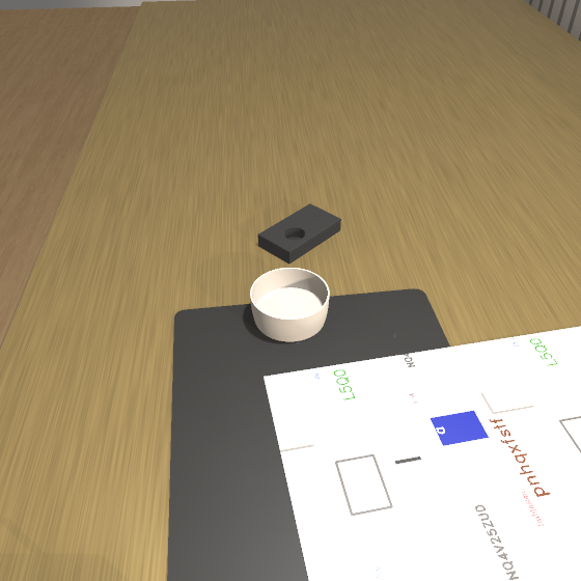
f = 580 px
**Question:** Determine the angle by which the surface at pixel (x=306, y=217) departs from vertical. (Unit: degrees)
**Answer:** 90 degrees.

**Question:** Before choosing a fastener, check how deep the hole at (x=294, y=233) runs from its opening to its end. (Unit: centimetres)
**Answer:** 1.0 cm.

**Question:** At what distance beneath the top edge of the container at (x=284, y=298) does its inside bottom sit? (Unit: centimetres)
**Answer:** 1.9 cm.

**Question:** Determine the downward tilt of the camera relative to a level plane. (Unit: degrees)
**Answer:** 41 degrees.

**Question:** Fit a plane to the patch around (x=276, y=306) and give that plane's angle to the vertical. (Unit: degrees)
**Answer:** 90 degrees.

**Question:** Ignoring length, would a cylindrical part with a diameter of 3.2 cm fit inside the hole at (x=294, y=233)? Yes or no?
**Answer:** No.

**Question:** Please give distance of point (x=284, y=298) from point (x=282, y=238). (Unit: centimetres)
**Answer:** 7.5 cm.

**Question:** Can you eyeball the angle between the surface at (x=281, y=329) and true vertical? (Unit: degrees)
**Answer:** 4 degrees.

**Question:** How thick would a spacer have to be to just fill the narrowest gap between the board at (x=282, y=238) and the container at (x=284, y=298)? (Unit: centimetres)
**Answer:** 3.9 cm.

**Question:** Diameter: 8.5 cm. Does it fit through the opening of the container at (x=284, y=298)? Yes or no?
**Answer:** No.

